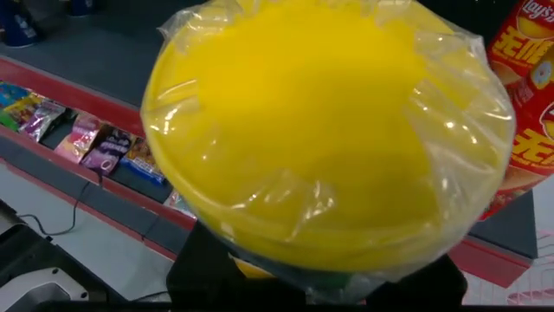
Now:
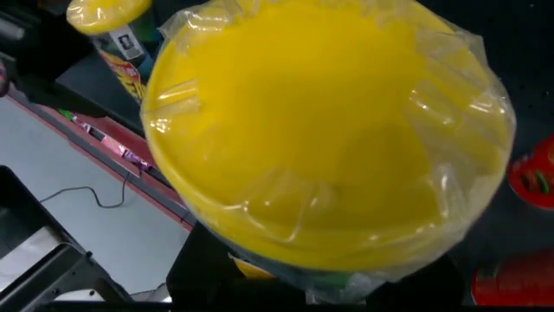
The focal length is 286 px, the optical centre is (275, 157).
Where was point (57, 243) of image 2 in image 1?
[11, 224]
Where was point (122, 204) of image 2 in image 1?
[72, 230]
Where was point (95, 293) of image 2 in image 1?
[60, 272]
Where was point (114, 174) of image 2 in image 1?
[64, 196]
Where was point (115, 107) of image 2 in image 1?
[85, 80]
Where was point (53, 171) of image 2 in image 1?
out of view
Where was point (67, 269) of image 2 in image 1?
[23, 253]
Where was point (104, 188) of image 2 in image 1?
[51, 213]
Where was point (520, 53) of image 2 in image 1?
[448, 16]
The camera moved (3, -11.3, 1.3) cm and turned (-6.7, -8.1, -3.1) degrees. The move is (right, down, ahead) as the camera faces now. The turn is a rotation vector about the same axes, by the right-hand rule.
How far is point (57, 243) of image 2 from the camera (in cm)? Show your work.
Match in image 1: (11, 224)
Lens distortion: small
Corrected for the turn = (11, 224) rotated by (6.7, 8.1, 3.1) degrees = (79, 173)
Shift in y = 173 − 243 = -70 px
Pixels from centre = 173 − 157 = 16 px
Depth = (focal length × move down − pixels from centre × move ahead) ÷ shift = (286 × (-11.3) − 16 × 1.3) ÷ (-70) = (-3231.8 − 20.8) ÷ (-70) = -3252.6 ÷ (-70) = 46.5 cm
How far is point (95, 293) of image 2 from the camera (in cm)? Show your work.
Match in image 1: (60, 272)
Lens distortion: small
Corrected for the turn = (60, 272) rotated by (6.7, 8.1, 3.1) degrees = (119, 217)
Shift in y = 217 − 293 = -76 px
Pixels from centre = 217 − 157 = 60 px
Depth = (focal length × move down − pixels from centre × move ahead) ÷ shift = (286 × (-11.3) − 60 × 1.3) ÷ (-76) = (-3231.8 − 78) ÷ (-76) = -3309.8 ÷ (-76) = 43.6 cm
